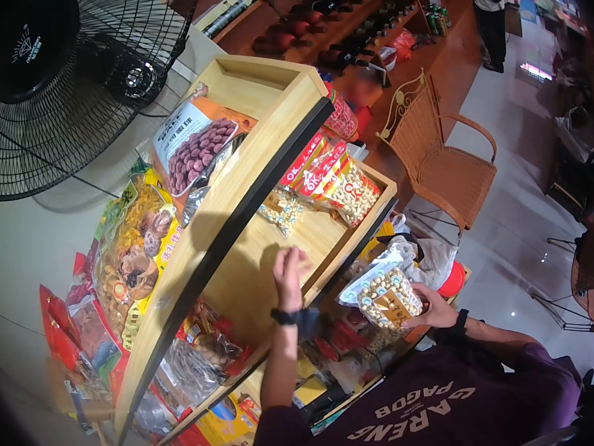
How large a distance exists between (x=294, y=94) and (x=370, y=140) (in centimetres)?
82.9

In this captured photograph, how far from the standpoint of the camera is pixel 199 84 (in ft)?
1.386

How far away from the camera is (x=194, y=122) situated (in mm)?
311

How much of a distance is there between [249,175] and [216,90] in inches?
11.75

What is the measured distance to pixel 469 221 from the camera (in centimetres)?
93.2

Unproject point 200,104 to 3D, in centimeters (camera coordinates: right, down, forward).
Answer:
(-16.6, -20.2, 32.7)

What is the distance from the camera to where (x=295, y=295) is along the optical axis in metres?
0.474

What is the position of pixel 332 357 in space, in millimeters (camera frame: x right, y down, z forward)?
(139, 535, 785)

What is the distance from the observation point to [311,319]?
1.567 feet

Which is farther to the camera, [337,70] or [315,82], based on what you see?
[337,70]

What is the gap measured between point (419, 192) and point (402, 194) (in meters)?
0.569

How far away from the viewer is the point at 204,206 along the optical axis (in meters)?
0.297

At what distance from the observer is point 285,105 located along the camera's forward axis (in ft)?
0.912

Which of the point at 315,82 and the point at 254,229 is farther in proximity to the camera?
the point at 254,229

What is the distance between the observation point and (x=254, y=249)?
0.751m

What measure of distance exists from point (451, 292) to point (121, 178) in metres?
1.045

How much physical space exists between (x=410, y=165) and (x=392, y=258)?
761 mm

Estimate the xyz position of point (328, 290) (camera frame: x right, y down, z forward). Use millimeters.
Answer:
(90, 195, 639)

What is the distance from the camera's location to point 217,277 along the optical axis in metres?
0.807

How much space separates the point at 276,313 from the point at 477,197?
45.68 inches
